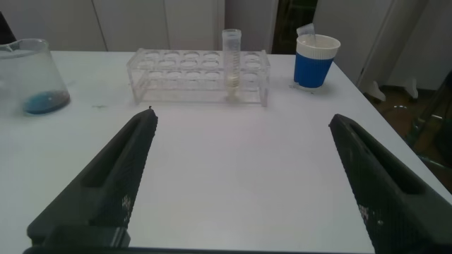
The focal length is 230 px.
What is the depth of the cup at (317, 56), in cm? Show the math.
Real size ≈ 10.3 cm
Edges: (314, 89), (319, 35)
Size in the image = √((319 - 314)² + (89 - 35)²) = 54 px
Depth = focal length · real size / size in the image = 230 · 10.3 / 54 = 43.9 cm
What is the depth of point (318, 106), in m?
0.417
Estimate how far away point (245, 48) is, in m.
1.266
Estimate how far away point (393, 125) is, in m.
1.470
